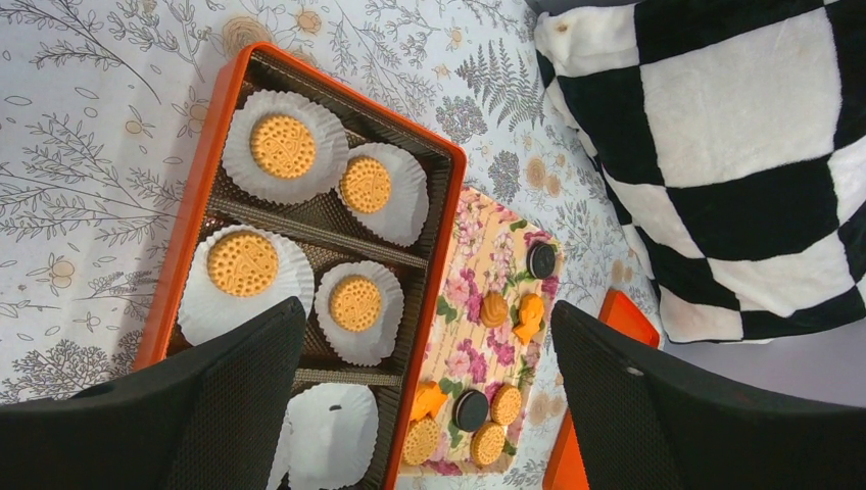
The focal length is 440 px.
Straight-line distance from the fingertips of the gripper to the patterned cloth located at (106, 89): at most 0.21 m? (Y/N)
N

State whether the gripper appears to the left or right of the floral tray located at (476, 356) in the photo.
left

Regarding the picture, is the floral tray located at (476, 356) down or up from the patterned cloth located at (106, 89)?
down

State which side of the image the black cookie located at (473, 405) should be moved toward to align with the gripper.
left

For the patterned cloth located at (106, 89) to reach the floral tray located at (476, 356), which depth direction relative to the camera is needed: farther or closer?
farther

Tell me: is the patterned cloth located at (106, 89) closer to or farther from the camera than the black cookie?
closer

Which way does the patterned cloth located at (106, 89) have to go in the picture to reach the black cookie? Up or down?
down

